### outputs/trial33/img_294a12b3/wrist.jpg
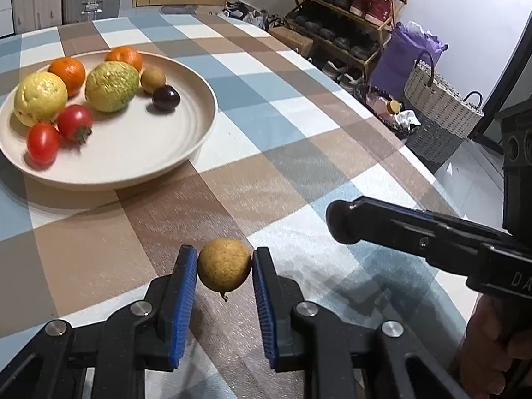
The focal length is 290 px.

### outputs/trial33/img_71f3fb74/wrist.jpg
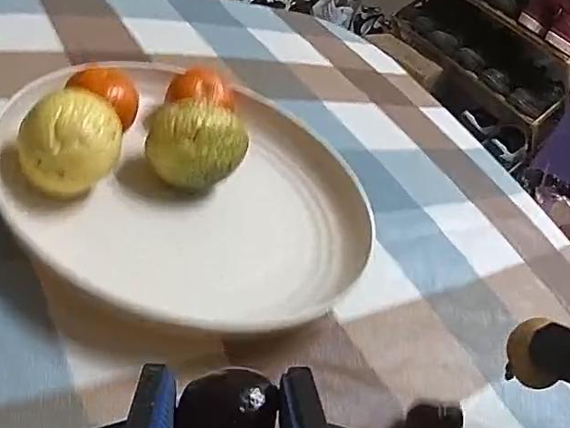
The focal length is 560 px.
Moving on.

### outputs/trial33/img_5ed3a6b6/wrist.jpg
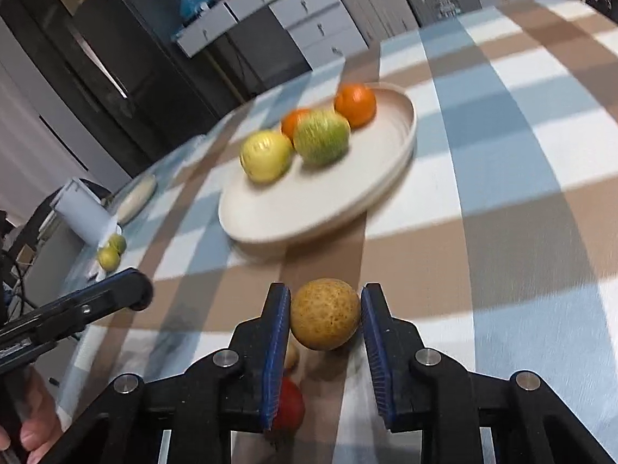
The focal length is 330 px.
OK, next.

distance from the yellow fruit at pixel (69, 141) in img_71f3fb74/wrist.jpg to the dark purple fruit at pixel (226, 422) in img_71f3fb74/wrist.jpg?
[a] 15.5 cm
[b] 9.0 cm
a
